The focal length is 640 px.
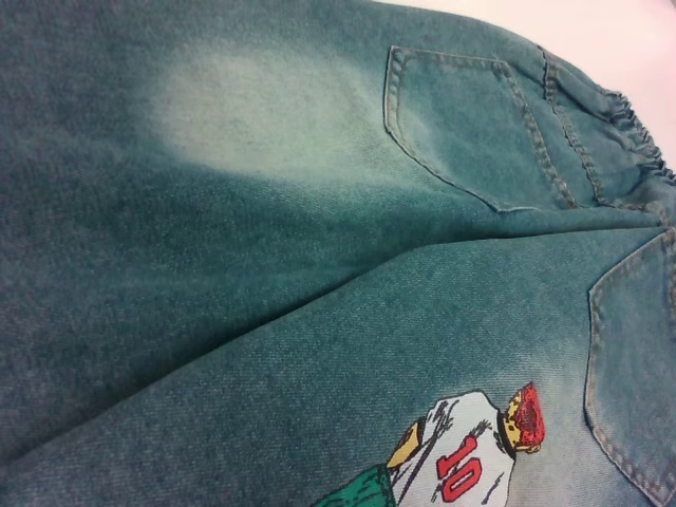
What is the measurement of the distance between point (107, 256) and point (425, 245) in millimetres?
128

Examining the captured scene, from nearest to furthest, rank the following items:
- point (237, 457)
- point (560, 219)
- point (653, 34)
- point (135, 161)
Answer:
point (237, 457)
point (135, 161)
point (560, 219)
point (653, 34)

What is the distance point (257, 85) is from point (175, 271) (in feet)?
0.324

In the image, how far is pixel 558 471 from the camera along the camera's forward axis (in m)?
0.255

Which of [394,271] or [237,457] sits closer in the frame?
[237,457]

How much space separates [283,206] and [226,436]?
0.091 m

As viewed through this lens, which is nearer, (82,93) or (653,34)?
(82,93)

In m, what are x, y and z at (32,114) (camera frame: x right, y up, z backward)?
(-0.096, 0.046, -0.208)

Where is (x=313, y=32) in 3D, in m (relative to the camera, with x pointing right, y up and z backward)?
(-0.009, 0.104, -0.300)

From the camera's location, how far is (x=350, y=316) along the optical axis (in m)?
0.220

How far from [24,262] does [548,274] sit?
0.205 meters

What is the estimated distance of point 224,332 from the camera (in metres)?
0.208

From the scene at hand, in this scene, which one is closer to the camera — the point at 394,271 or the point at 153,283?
the point at 153,283

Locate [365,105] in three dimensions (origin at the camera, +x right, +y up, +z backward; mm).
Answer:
(15, 71, -302)

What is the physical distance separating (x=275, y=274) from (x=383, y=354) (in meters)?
0.048

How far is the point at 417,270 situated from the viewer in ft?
0.809

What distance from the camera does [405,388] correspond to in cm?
21.6

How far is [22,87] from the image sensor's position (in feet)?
0.689

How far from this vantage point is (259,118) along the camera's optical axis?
0.262 metres

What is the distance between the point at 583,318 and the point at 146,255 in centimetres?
18.8

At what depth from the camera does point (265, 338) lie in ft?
0.663

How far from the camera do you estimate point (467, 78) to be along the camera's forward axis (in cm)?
35.5

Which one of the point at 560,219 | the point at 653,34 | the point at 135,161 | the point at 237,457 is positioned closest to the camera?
the point at 237,457
